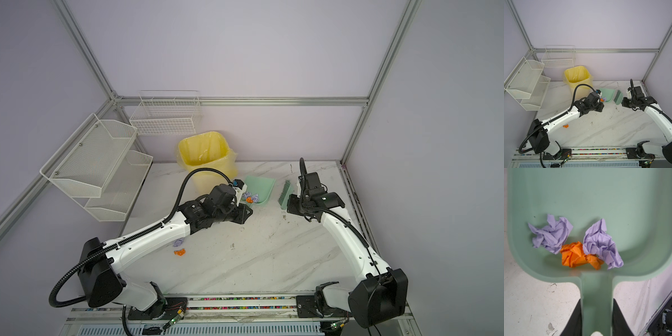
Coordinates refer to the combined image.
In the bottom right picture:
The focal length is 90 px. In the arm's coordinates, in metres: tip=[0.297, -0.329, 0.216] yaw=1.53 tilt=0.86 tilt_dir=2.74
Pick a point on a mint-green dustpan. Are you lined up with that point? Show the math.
Mint-green dustpan: pixel (596, 196)
Going straight down, the gripper lands at: (596, 305)
Error right in the image ~ -0.011 m
Error up in the image ~ 0.099 m
Image right, in the arm's axes = (cos(yaw), sin(yaw)) = (cos(1.53), sin(1.53)) = (0.041, 0.999)
Image up, in the arm's axes = (-sin(yaw), cos(yaw)) = (-0.999, 0.041)
Move = error right * image right + error up * image up = -0.011 * (0.041, 0.999) + 0.099 * (-0.999, 0.041) = (-0.099, -0.007) m
Target = tip + move = (0.297, -0.329) + (-0.099, -0.007) = (0.198, -0.336) m
Distance to move = sqrt((-0.099)**2 + (-0.007)**2) = 0.099 m
Lined up (within 0.02 m)? 0.099 >= 0.02, so no
